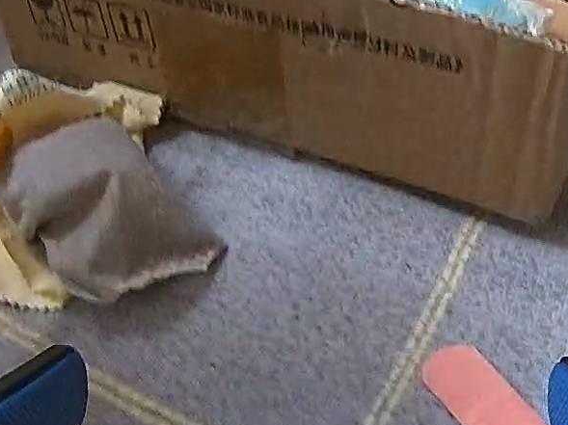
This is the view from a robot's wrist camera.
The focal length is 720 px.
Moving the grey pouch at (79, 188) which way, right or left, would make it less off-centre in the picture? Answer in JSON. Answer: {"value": "right"}
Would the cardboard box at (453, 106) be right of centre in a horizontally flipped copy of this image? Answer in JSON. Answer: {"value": "no"}
